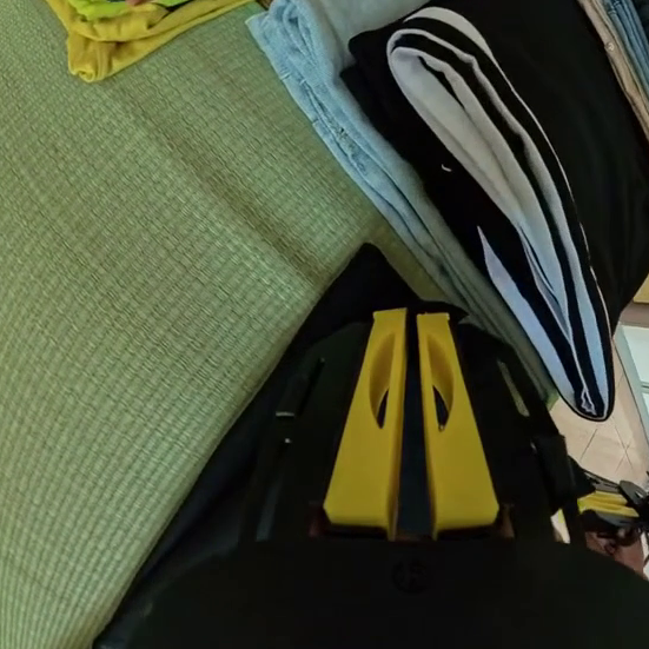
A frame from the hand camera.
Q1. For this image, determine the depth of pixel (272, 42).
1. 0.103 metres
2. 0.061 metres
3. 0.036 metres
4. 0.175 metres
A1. 4

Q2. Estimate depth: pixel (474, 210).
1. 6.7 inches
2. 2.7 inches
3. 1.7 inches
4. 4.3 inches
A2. 1

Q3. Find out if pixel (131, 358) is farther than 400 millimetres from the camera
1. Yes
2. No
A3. 2

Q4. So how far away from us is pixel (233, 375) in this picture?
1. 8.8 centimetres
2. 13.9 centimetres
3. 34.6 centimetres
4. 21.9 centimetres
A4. 4

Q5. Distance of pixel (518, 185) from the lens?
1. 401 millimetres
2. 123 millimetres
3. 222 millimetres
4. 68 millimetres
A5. 2

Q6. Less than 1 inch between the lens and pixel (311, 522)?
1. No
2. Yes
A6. 1

